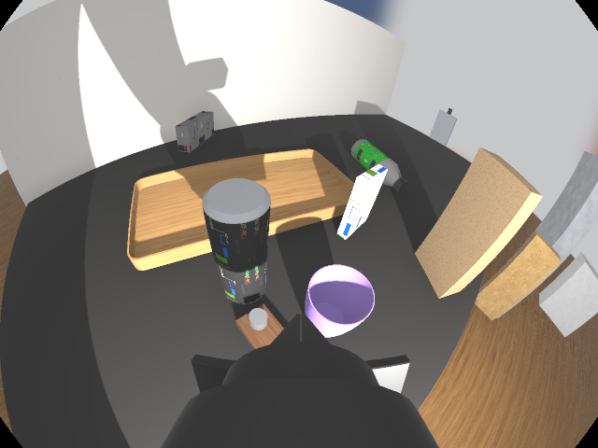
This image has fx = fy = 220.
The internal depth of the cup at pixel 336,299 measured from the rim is 6 cm.
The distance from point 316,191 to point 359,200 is 14 cm.
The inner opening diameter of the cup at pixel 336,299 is 6 cm.
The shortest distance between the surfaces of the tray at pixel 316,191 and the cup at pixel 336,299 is 11 cm.
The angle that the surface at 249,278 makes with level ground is 90 deg.
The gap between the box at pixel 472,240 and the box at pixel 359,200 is 10 cm.
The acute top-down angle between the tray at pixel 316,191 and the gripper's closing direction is 29 deg.
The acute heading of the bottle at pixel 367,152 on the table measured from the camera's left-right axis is 69 deg.
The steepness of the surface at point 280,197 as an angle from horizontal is 0 deg.
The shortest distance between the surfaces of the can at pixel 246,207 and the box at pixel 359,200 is 13 cm.
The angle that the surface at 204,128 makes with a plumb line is 0 deg.
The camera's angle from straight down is 47 deg.
